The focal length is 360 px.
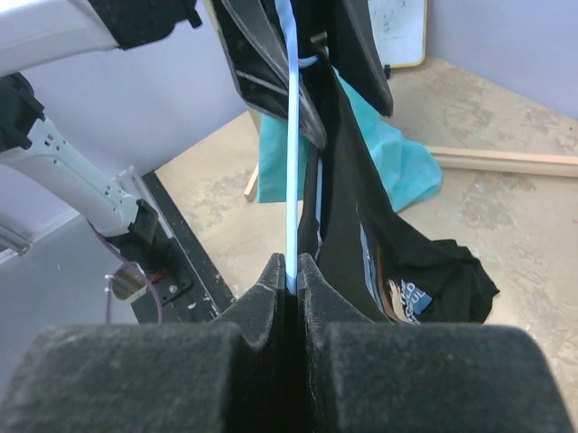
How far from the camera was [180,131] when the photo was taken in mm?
865

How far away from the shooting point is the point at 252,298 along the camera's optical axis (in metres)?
0.094

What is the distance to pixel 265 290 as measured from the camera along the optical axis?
10.0 centimetres

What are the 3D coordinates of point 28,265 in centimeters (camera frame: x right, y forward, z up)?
(-58.1, 76.3, -9.7)

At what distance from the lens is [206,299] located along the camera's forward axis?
62.8 centimetres

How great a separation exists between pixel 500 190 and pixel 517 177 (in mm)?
43

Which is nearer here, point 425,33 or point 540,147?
point 540,147

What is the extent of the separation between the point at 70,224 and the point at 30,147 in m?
0.459

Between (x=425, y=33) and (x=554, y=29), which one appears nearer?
(x=554, y=29)

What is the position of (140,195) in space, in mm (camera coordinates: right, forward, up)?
(-354, 808, 60)

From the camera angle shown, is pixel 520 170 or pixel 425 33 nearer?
pixel 520 170

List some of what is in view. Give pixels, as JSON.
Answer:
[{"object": "blue hanger", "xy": [291, 162]}]

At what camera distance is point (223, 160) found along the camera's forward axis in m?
0.815

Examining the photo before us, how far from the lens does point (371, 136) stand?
0.642 meters

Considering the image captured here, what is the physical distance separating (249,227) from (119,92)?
15.51 inches

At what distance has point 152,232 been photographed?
0.602 m

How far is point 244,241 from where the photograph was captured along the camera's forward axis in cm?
68.0

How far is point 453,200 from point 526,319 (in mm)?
224
